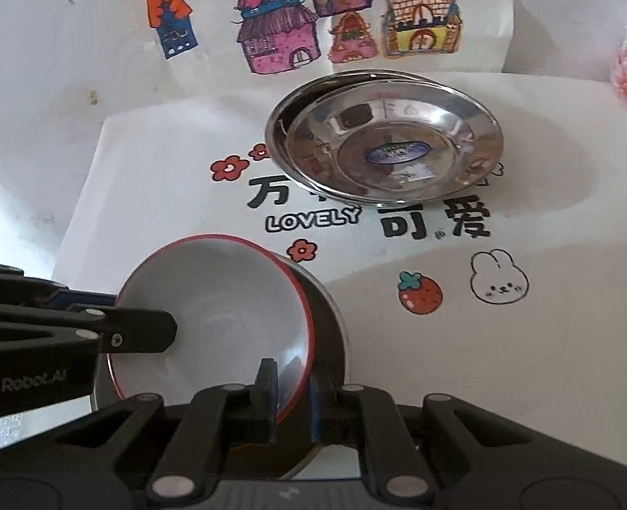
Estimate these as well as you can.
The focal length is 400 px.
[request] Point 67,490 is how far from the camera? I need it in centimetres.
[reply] roughly 4.5 centimetres
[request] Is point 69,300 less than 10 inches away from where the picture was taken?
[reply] yes
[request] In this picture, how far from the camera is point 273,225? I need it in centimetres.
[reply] roughly 27.8 centimetres
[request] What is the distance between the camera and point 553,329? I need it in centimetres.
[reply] roughly 21.1 centimetres
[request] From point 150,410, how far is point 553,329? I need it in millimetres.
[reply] roughly 228 millimetres
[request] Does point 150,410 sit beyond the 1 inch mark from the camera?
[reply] yes
